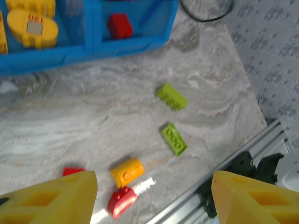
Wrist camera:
Is the yellow brick located at (x=127, y=172) located at the right of the gripper, in this picture? -> No.
Based on this wrist cam shot, is the blue bin located at (x=116, y=46) left of where the TCP is now? -> Yes.
Please report the distance between the fingertips and the red wedge located at (x=122, y=202). In millimeters, please. Roughly is fine. -> 218 millimetres.
Please report the left/right offset of the red block located at (x=120, y=25) from the gripper. In millimeters, please. Roughly is fine. -> Left 62 millimetres.
Would the red block located at (x=120, y=25) remain out ahead of the end effector after it moves 500 millimetres forward? -> No.
